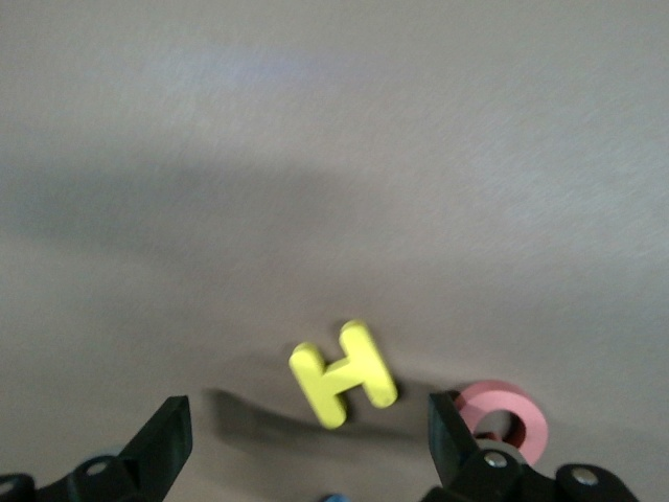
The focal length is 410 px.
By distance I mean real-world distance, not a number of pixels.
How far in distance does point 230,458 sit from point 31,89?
0.518ft

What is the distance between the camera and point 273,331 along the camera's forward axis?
0.493ft

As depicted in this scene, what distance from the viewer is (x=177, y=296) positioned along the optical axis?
0.500 ft

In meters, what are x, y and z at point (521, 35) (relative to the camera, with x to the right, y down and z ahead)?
(0.059, -0.069, 0.128)

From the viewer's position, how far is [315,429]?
15.4 cm

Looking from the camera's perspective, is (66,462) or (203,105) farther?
(66,462)

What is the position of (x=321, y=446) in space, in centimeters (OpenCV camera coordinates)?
(-0.6, 7.4, 15.4)

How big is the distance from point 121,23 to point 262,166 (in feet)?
0.23

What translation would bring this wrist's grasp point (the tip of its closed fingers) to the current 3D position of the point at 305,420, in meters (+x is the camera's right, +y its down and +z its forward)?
(-0.001, 0.004, -0.010)

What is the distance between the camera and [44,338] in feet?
0.53

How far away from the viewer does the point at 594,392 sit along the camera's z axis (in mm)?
141

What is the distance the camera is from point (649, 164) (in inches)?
5.09

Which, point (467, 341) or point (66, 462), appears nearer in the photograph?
point (467, 341)

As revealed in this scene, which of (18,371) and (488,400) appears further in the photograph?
(18,371)

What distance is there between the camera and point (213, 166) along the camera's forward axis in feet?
0.47

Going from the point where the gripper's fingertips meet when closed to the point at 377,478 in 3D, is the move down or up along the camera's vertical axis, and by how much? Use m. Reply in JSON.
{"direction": "down", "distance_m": 0.027}

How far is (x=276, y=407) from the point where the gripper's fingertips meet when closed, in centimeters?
1.6

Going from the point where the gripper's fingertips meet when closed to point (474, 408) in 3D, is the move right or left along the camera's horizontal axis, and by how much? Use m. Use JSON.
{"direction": "right", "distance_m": 0.059}

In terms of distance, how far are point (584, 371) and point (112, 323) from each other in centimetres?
17.6

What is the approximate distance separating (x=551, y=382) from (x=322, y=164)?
0.11 meters

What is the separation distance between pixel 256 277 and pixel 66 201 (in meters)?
0.08

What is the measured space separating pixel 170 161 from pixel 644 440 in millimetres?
196

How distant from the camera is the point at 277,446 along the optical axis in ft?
0.51

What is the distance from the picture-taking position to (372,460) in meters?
0.15

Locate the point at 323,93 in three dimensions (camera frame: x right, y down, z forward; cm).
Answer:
(-0.5, -5.4, 13.7)
